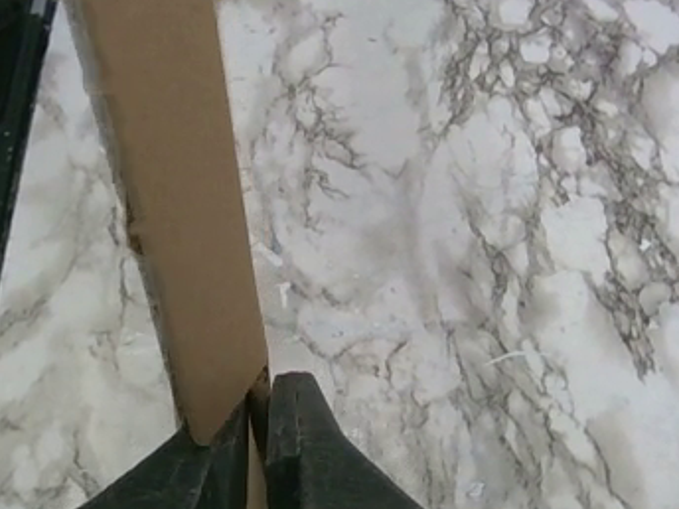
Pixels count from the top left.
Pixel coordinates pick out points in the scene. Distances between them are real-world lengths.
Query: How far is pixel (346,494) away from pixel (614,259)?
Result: 43.0 centimetres
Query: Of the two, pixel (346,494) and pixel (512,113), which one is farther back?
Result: Pixel (512,113)
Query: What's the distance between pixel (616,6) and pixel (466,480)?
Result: 39.0 centimetres
